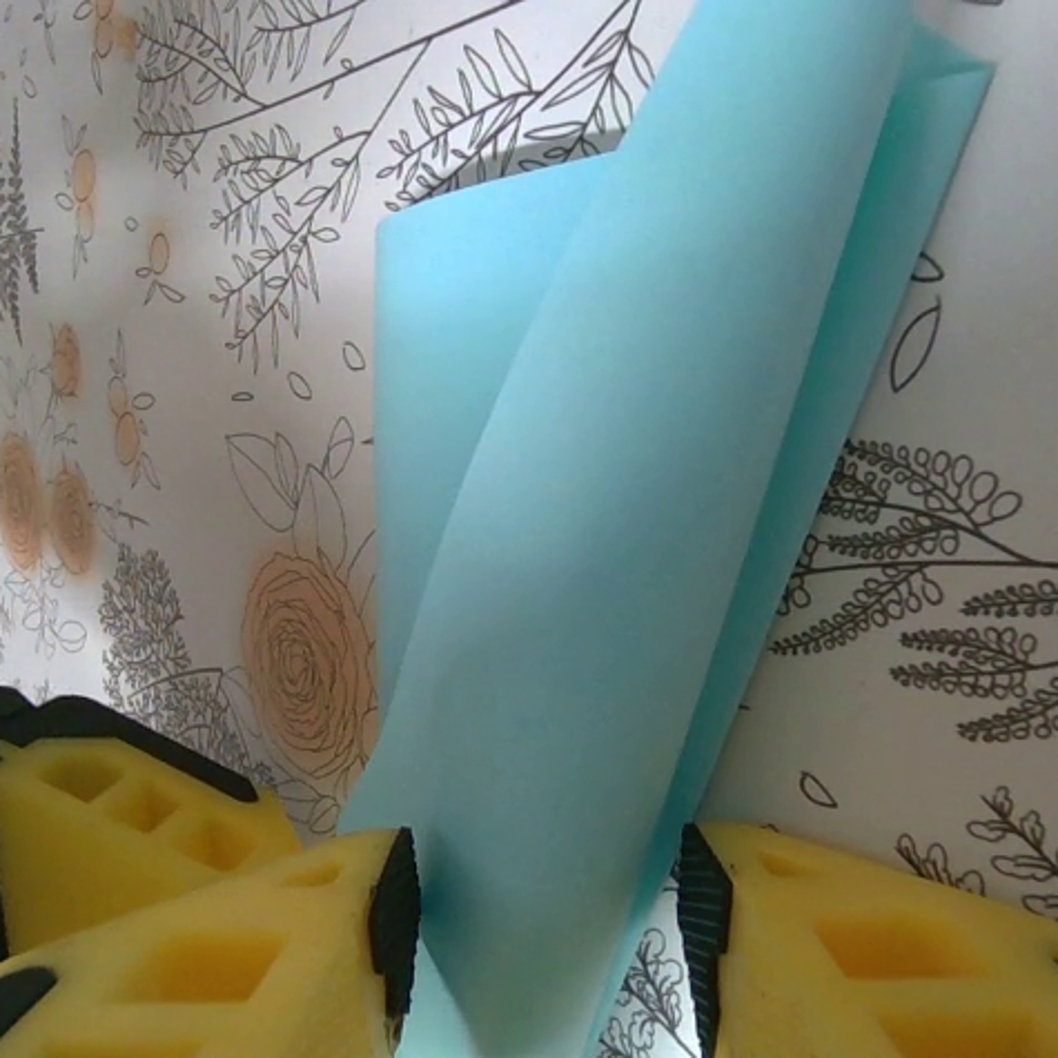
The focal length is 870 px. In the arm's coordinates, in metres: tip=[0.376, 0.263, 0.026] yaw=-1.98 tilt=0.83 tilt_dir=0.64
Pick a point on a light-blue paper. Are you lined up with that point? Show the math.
Light-blue paper: pixel (631, 339)
Where the gripper would land if it went straight down: (552, 865)
Error right in the image ≈ 0.012 m
Error up in the image ≈ 0.054 m
Image right, in the arm's axes = (cos(yaw), sin(yaw)) = (cos(-1.98), sin(-1.98)) = (-0.398, -0.917)
Image up, in the arm's axes = (-sin(yaw), cos(yaw)) = (0.917, -0.398)
Move = error right × image right + error up × image up = 0.012 × (-0.398, -0.917) + 0.054 × (0.917, -0.398) = (0.045, -0.032) m
New position = tip + move = (0.376, 0.263) + (0.045, -0.032) = (0.421, 0.231) m
Length of the move = √(0.045² + (-0.032)²) = 0.055 m
Lined up (within 0.02 m)? 0.055 ≥ 0.02, so no
